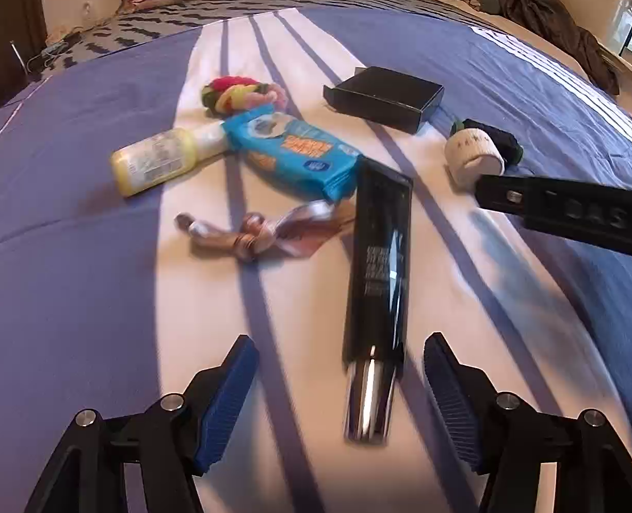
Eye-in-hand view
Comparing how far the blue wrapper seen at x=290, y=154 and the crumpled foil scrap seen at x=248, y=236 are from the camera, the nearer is the crumpled foil scrap.
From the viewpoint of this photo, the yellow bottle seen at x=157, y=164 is 6.7 inches away.
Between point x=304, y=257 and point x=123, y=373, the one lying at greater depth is point x=304, y=257.
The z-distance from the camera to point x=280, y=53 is 13.2 inches.
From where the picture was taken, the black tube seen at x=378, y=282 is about 4.8 inches away.
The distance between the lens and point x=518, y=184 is 4.7 inches.
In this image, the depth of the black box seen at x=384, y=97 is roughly 8.3 inches.
